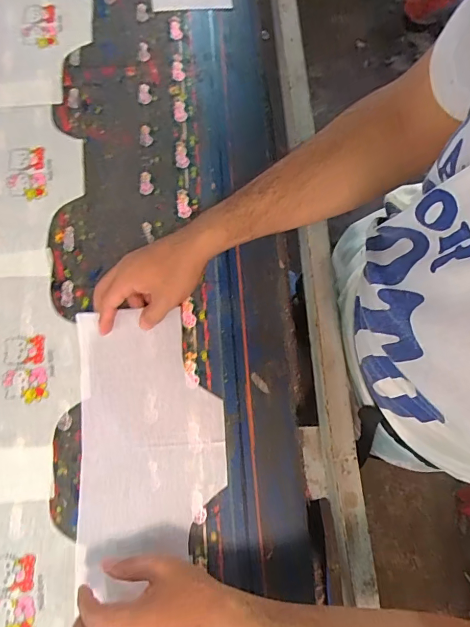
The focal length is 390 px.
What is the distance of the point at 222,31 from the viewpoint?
2.069ft

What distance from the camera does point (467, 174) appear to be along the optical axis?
23.4 centimetres

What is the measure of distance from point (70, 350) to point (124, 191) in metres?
0.230

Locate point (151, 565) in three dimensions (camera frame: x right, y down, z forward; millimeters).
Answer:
(-82, 248, 368)

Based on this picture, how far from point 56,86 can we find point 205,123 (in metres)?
0.232

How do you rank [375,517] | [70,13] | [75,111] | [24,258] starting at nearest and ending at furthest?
[24,258]
[75,111]
[70,13]
[375,517]

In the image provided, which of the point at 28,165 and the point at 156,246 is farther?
the point at 28,165

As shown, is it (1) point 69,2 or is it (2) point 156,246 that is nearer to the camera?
(2) point 156,246

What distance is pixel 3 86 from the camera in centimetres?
61.0

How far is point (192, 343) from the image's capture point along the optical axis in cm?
48.6

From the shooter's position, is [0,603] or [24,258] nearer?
[0,603]

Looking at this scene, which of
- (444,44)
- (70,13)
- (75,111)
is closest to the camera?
(444,44)

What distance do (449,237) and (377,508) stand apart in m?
1.361

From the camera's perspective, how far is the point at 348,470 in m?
0.458

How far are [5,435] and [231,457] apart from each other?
0.872 feet

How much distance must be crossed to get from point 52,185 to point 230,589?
1.782ft

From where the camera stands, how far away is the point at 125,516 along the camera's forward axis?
421 millimetres

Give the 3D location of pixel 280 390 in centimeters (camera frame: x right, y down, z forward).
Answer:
(5.5, 9.6, 47.5)

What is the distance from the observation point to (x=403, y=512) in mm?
1343

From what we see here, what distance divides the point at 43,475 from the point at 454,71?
54.2 cm

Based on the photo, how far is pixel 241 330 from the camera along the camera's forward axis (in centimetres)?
49.4

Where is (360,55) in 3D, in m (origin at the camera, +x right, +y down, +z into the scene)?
(0.598, -1.221, 1.992)

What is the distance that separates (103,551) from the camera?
40.9 cm
